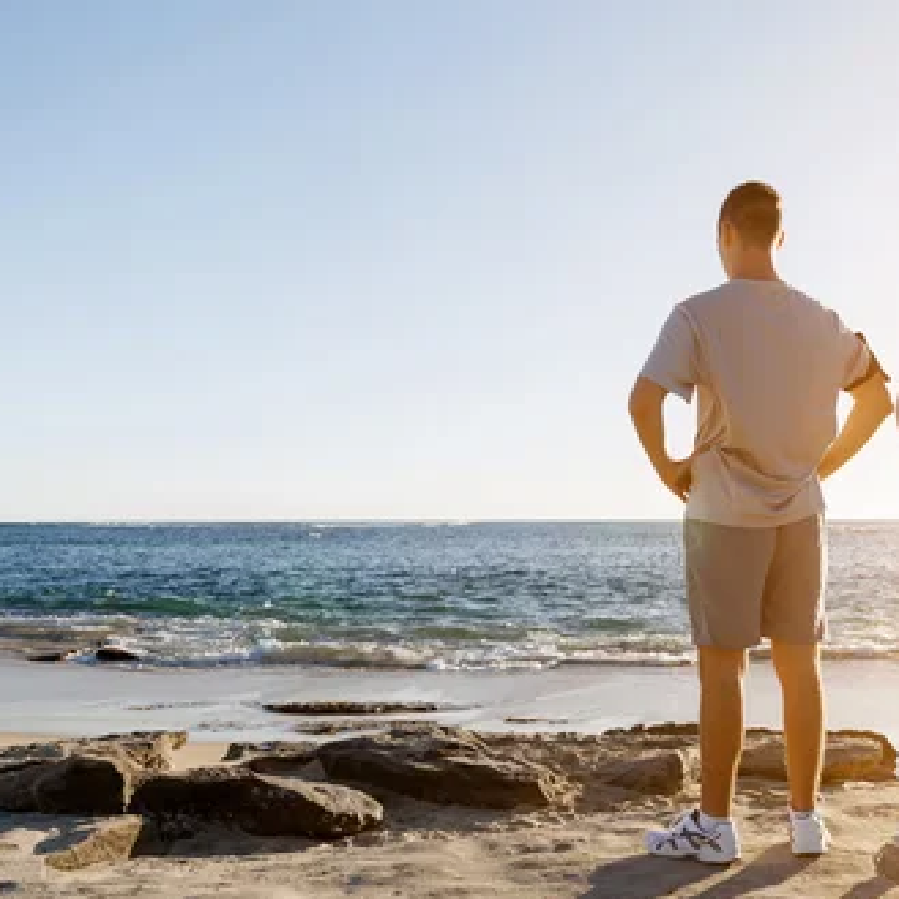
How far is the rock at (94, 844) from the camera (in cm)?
421.1
